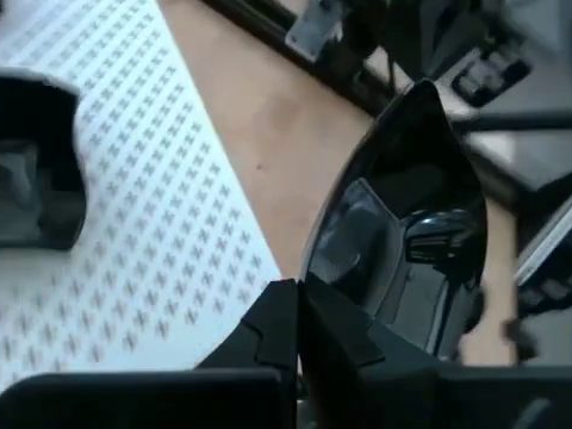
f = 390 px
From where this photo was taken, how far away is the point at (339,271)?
4.7 inches
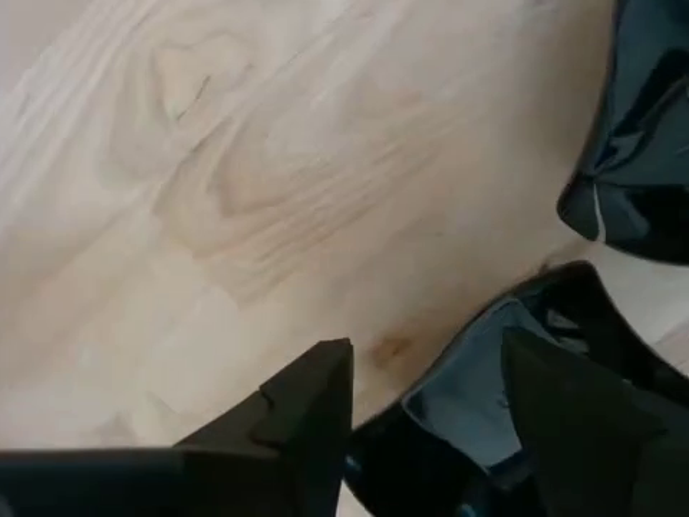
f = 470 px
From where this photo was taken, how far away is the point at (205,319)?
6.1 inches
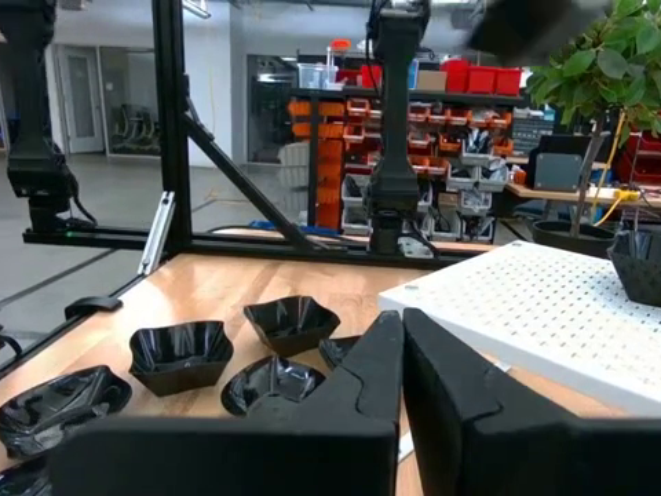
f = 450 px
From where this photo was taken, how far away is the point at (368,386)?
2.6 inches
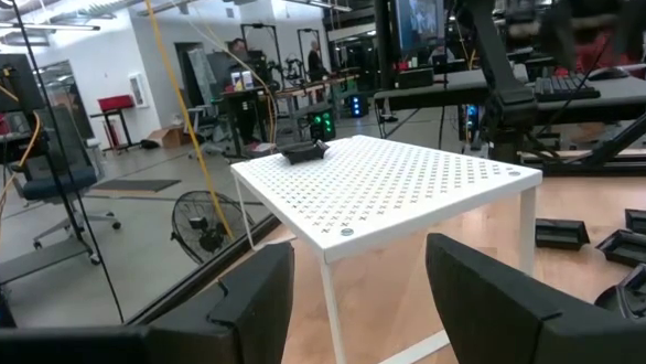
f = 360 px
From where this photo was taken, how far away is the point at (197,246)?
75.4 inches
